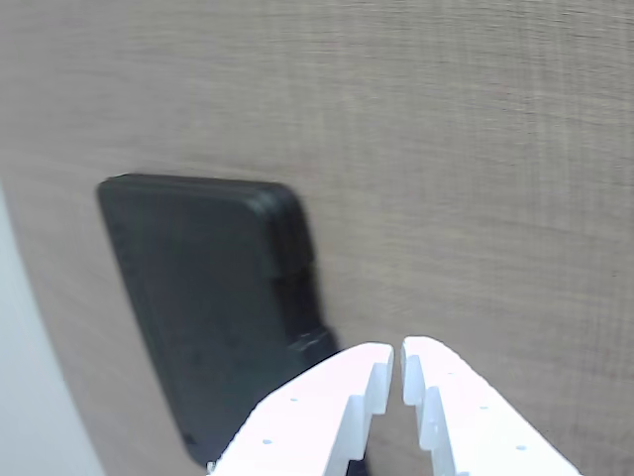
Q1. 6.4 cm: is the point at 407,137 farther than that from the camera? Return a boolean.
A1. True

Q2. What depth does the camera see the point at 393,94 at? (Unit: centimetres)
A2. It's 15.1 cm away.

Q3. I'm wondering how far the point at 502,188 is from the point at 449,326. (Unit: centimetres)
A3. 5.0 cm or so.

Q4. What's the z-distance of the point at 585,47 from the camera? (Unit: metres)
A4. It's about 0.114 m away.

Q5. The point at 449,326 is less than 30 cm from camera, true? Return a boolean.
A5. True

